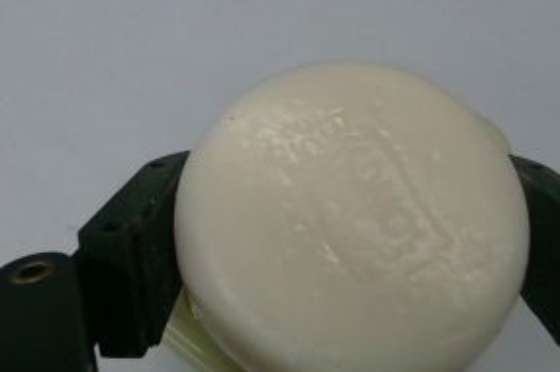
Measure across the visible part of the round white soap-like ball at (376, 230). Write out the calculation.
Real size ≈ 6.4 cm
Opposite edges: (175, 230), (527, 230)
Size in pixels = 527 - 175 = 352 px
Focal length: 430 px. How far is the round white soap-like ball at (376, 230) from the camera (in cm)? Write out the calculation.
Distance = focal length * real size / size in pixels = 430 * 6.4 / 352 = 7.8 cm
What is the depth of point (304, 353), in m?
0.067
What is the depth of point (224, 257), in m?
0.073
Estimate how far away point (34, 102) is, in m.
0.217
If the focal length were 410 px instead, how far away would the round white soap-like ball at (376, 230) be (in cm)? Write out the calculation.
Distance = focal length * real size / size in pixels = 410 * 6.4 / 352 = 7.5 cm
